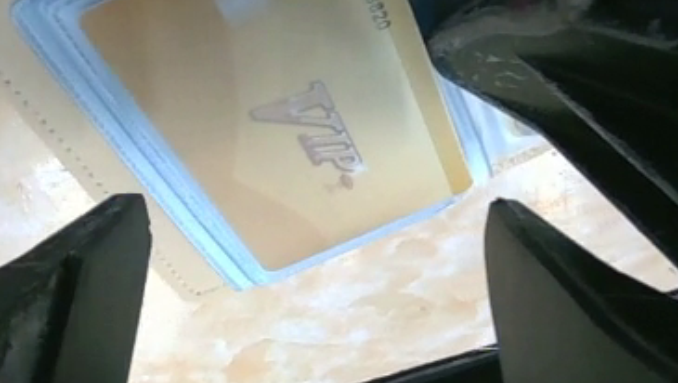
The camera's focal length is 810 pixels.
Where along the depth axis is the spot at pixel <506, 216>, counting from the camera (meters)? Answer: The camera is 0.136 m from the spot at pixel <506, 216>.
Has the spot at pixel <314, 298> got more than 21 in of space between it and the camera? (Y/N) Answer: N
